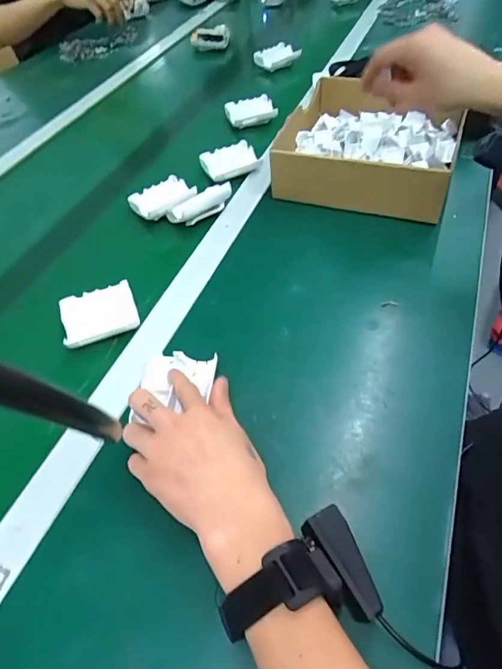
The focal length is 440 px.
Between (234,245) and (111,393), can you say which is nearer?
(111,393)

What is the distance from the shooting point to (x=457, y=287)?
19.01 inches

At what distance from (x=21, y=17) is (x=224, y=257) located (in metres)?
0.930

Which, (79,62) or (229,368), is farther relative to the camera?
(79,62)

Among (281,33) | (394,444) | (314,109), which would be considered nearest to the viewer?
(394,444)

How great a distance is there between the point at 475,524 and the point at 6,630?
391 millimetres

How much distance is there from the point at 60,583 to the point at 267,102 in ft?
2.429

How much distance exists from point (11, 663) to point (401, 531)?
0.307 m

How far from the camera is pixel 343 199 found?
57.2 centimetres

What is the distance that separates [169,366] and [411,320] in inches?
10.16

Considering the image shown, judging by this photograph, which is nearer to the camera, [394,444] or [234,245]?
[394,444]

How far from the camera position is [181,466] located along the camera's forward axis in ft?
1.041

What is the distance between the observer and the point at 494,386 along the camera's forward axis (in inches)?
25.68

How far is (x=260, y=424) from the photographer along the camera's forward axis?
401mm

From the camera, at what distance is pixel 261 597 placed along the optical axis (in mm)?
260

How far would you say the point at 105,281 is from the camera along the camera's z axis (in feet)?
1.888

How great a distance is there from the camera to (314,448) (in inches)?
15.50

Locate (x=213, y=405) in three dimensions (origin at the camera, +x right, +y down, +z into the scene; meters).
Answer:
(-0.031, 0.059, 0.368)

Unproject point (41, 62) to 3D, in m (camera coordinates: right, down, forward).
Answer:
(-0.480, -0.623, 1.006)

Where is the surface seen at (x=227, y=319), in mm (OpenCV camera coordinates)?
(-26, -17, 491)

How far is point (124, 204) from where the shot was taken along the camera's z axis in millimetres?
622

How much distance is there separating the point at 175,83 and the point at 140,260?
23.02 inches

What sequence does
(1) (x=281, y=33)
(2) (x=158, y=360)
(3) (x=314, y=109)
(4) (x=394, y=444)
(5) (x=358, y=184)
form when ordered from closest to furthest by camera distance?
(4) (x=394, y=444)
(2) (x=158, y=360)
(5) (x=358, y=184)
(3) (x=314, y=109)
(1) (x=281, y=33)
